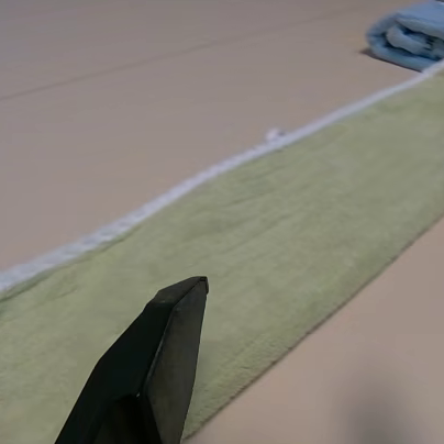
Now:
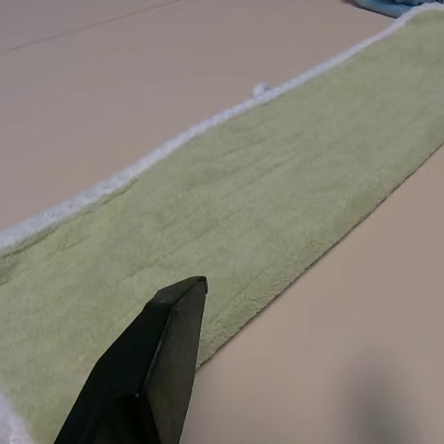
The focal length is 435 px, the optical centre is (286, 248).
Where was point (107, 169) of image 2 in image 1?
[109, 214]
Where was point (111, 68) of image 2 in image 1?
[127, 110]
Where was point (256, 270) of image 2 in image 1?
[252, 334]
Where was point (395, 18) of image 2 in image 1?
[417, 70]
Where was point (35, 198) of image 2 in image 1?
[32, 241]
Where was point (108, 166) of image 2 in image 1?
[110, 211]
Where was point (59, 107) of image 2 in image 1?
[71, 147]
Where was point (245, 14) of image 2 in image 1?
[265, 61]
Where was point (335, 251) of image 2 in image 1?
[340, 315]
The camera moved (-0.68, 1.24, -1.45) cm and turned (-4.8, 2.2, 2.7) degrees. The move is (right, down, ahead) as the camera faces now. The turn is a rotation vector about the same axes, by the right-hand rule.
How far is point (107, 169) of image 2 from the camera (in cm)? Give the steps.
In image 1: (109, 214)
Lens distortion: small
With the camera's turn undone = (109, 214) rotated by (4.8, -2.2, -2.7) degrees = (85, 185)
Parallax in x = 85 − 107 = -22 px
Pixels from centre = 85 − 286 = -201 px
Depth = (focal length × move right − pixels from centre × move ahead) ÷ parallax = (435 × (-0.68) − (-201) × (-1.45)) ÷ (-22) = (-295.8 − 291.45) ÷ (-22) = -587.25 ÷ (-22) = 26.7 cm
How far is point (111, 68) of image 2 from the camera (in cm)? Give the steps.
In image 1: (127, 110)
Lens distortion: small
With the camera's turn undone = (127, 110) rotated by (4.8, -2.2, -2.7) degrees = (95, 75)
Parallax in x = 95 − 111 = -16 px
Pixels from centre = 95 − 286 = -191 px
Depth = (focal length × move right − pixels from centre × move ahead) ÷ parallax = (435 × (-0.68) − (-191) × (-1.45)) ÷ (-16) = (-295.8 − 276.95) ÷ (-16) = -572.75 ÷ (-16) = 35.8 cm
